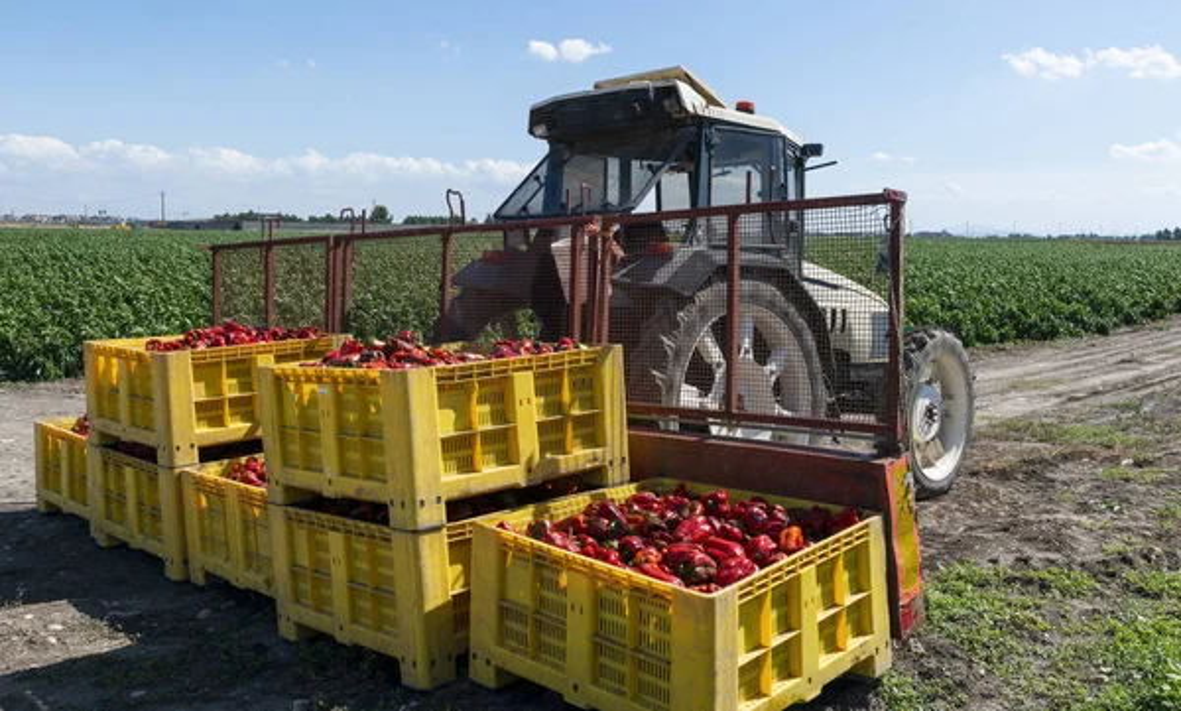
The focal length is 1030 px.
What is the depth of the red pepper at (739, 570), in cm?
393.3
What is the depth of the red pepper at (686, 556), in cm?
413.3
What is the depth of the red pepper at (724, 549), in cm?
418.4
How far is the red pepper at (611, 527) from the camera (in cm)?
455.5
